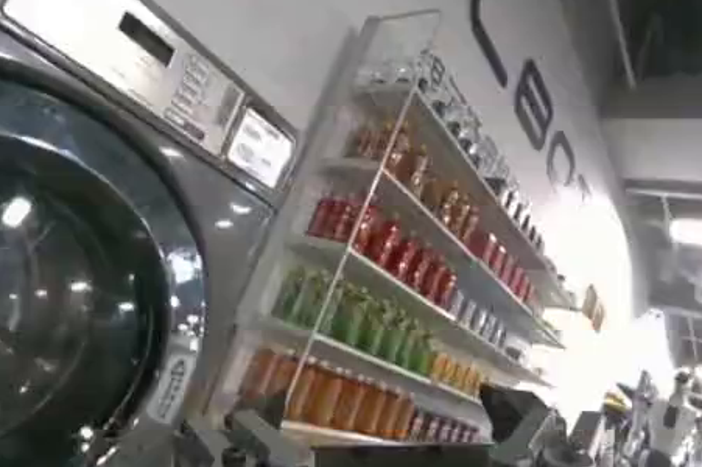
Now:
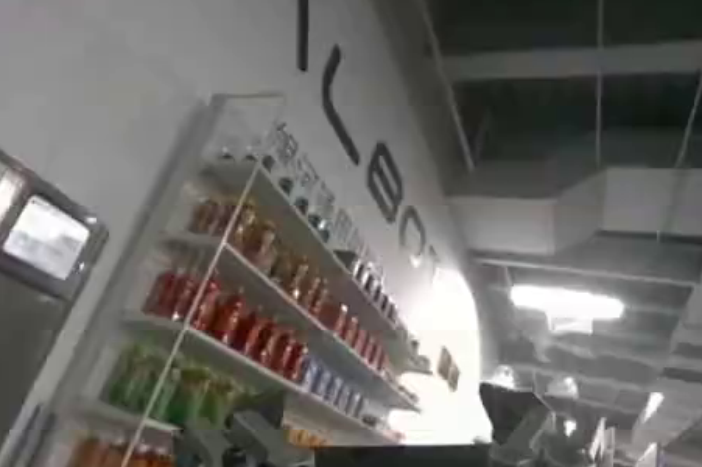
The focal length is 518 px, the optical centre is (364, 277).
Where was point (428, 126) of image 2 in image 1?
[585, 40]
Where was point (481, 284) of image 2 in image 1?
[635, 217]
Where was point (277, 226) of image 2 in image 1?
[429, 151]
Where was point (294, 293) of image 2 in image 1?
[445, 220]
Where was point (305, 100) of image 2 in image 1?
[457, 18]
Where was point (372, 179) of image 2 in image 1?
[520, 102]
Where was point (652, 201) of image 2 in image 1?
out of view
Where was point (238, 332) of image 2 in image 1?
[392, 257]
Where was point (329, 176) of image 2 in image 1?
[475, 100]
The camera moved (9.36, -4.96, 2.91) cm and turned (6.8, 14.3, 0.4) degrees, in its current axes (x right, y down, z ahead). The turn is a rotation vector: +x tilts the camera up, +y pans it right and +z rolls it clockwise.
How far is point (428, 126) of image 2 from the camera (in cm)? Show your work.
Same point in image 1: (585, 40)
Lens distortion: small
Without the rotation = (585, 40) rotated by (-6.8, -14.3, -0.4) degrees = (437, 123)
Parallax in x = 437 - 428 = 9 px, too small to triangulate
Estimated depth ≈ 453.9 cm
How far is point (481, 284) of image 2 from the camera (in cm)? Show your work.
Same point in image 1: (635, 217)
Lens distortion: small
Without the rotation = (635, 217) rotated by (-6.8, -14.3, -0.4) degrees = (485, 280)
Parallax in x = 485 - 481 = 4 px, too small to triangulate
Estimated depth ≈ 727.9 cm
